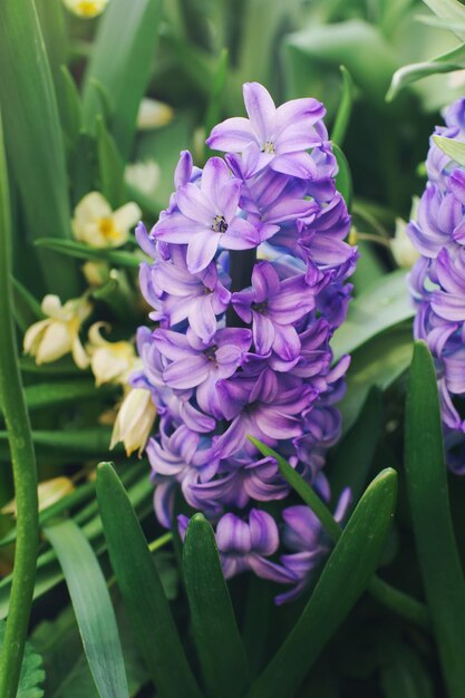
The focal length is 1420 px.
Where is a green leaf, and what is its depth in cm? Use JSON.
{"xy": [91, 608], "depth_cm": 41.3}
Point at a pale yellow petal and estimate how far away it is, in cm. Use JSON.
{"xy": [54, 342], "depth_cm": 47.1}
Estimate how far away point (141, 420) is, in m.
0.441
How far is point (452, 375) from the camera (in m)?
0.414
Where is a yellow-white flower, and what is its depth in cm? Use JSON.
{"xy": [58, 331], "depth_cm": 47.2}
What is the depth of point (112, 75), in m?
0.522
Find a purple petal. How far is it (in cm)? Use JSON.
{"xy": [260, 109], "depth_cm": 38.3}
